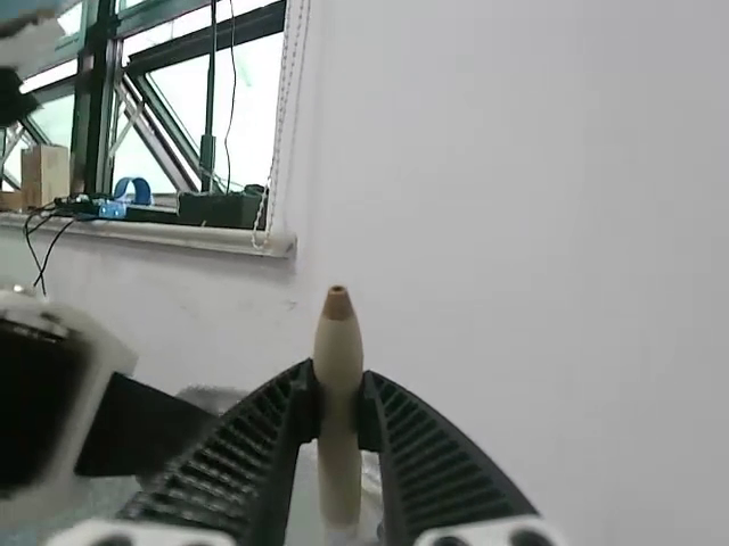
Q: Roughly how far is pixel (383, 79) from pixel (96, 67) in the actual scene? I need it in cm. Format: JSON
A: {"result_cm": 132.1}
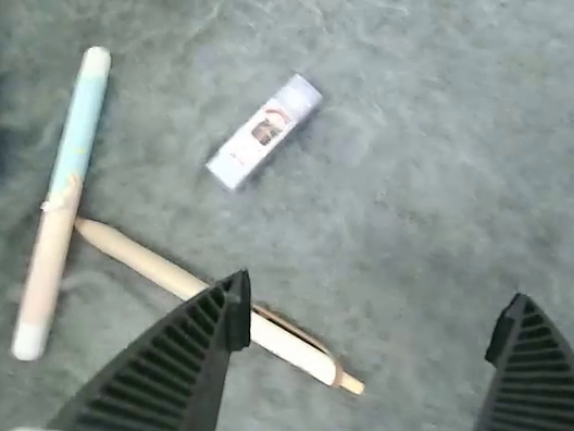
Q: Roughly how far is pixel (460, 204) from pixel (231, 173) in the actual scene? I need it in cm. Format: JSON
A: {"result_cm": 10.8}
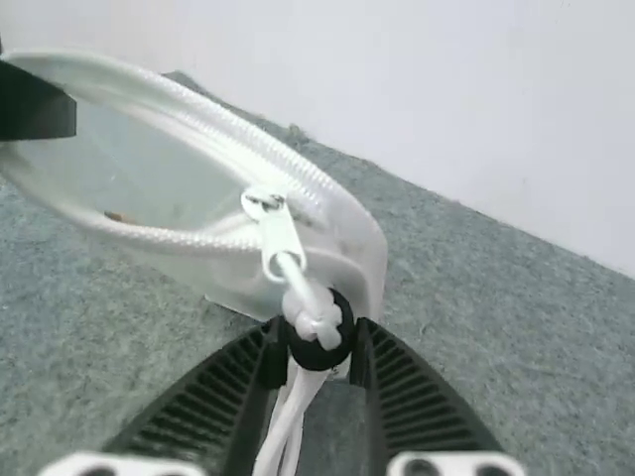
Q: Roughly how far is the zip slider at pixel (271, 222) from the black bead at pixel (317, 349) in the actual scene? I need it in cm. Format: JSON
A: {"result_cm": 3.7}
